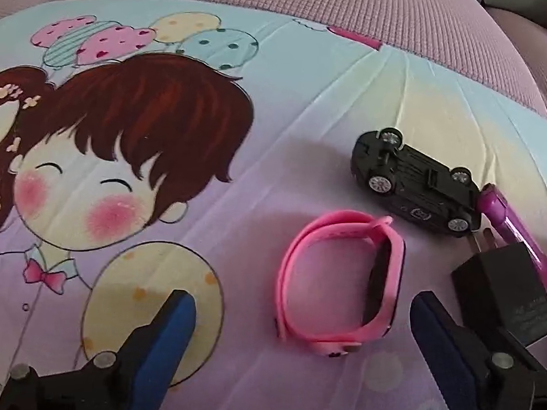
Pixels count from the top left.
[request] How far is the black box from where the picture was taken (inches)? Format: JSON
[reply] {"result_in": 4.8}
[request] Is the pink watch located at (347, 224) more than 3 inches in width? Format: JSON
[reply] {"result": false}
